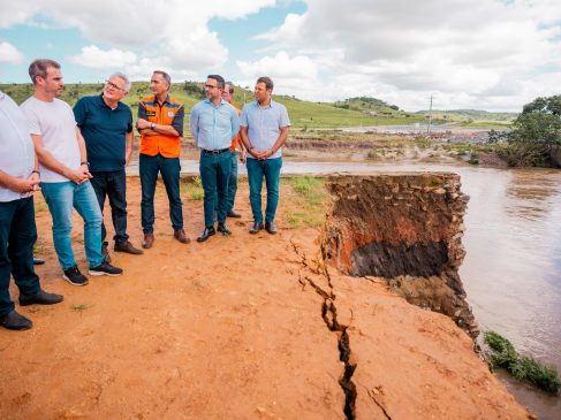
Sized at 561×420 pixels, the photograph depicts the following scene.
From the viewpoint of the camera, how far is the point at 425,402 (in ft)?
9.05

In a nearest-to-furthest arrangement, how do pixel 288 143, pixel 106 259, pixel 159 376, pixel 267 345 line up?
pixel 159 376 < pixel 267 345 < pixel 106 259 < pixel 288 143

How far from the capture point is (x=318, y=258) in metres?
5.19

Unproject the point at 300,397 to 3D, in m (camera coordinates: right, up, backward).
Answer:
(0.14, -1.33, -2.56)

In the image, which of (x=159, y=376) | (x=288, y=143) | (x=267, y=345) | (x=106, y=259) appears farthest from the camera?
(x=288, y=143)

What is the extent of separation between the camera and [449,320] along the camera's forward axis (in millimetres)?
4279

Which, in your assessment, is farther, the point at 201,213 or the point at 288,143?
the point at 288,143

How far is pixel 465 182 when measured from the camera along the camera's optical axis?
28516 millimetres

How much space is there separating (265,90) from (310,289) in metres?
2.98

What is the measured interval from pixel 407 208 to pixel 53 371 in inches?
294

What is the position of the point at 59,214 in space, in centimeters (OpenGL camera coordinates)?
(-222, -5, -364)

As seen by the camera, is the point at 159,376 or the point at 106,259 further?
the point at 106,259

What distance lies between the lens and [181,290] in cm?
391

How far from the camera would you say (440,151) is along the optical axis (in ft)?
134

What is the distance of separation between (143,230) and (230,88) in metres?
3.88

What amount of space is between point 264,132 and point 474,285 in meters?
8.60

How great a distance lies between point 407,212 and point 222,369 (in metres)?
6.71

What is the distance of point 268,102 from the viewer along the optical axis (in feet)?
18.3

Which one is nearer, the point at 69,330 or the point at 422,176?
the point at 69,330

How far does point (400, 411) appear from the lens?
262 centimetres

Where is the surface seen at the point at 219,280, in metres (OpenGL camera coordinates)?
(-0.71, -0.81, -4.19)

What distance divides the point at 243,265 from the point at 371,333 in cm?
181

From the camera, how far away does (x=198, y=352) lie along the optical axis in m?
2.93
